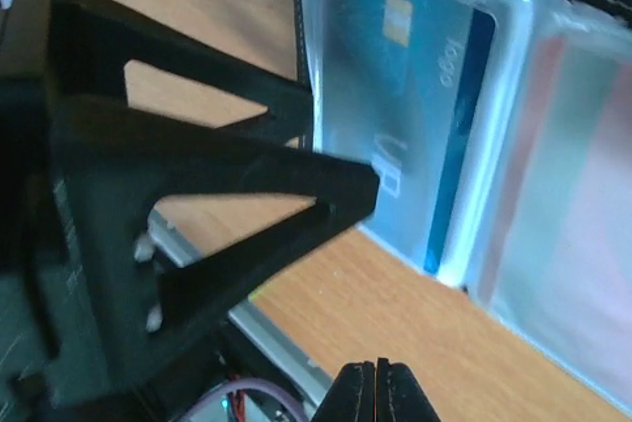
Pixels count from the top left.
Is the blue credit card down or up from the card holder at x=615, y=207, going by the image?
up

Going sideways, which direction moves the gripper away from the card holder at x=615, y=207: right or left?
left

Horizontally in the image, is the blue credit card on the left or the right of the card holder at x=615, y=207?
left

